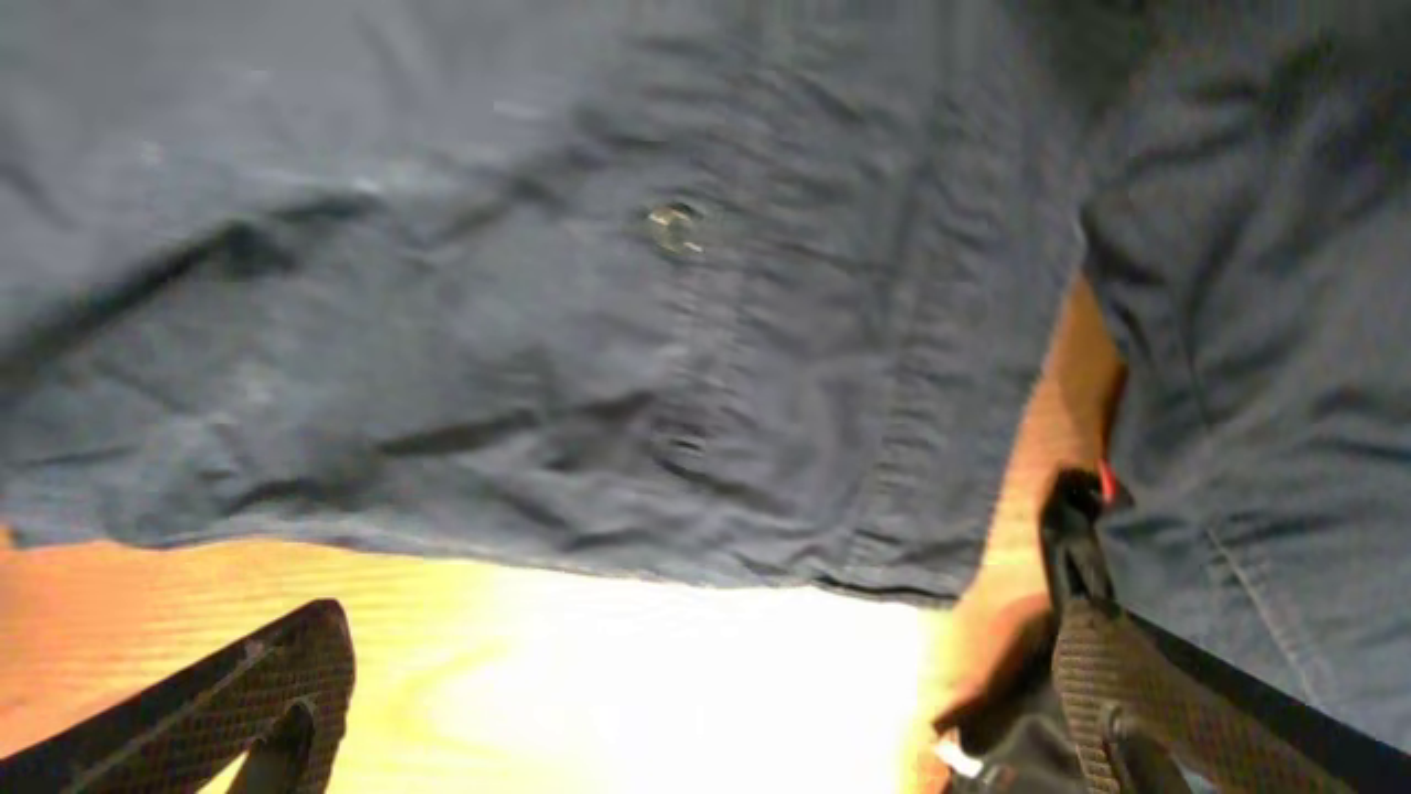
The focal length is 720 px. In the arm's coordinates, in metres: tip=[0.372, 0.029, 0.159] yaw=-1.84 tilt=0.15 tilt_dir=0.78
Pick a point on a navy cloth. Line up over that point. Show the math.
Navy cloth: pixel (552, 287)
Going straight down, the gripper lands at: (758, 359)
Offset right in the picture ≈ -0.069 m
Offset up in the picture ≈ 0.016 m
Picture right, in the arm's axes = (cos(yaw), sin(yaw)) = (cos(-1.84), sin(-1.84)) = (-0.266, -0.964)
Picture up, in the arm's axes = (-sin(yaw), cos(yaw)) = (0.964, -0.266)
Move = offset right × picture right + offset up × picture up = -0.069 × (-0.266, -0.964) + 0.016 × (0.964, -0.266) = (0.034, 0.062) m
Goal = tip + move = (0.372, 0.029) + (0.034, 0.062) = (0.406, 0.091) m
Distance to move = √(0.034² + 0.062²) = 0.071 m
Lined up already (within 0.02 m)? 0.071 ≥ 0.02, so no
